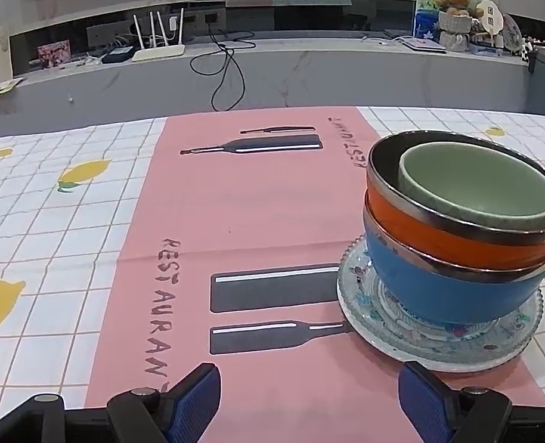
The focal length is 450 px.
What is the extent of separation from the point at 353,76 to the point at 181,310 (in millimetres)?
1438

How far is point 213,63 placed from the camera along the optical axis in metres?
1.50

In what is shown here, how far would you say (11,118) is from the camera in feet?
5.02

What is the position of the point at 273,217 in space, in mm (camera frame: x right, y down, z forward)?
(1, -3, 411)

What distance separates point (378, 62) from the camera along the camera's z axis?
5.075ft

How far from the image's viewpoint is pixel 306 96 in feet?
5.28

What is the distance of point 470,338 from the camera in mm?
248

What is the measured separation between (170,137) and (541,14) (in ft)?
6.34

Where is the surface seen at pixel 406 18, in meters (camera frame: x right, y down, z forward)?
(0.554, -0.889, 1.716)

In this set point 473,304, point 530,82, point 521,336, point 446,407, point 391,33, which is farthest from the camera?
point 391,33

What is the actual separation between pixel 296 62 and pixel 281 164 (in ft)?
3.78

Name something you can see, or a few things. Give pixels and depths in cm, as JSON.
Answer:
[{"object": "bench", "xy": [27, 225], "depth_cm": 42.6}]

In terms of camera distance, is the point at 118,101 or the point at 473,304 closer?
the point at 473,304

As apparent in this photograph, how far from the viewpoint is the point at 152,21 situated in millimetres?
1594

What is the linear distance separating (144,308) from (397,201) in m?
0.20

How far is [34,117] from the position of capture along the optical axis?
154.1 centimetres

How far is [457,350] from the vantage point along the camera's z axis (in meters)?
0.24

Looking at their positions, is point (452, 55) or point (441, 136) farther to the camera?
point (452, 55)
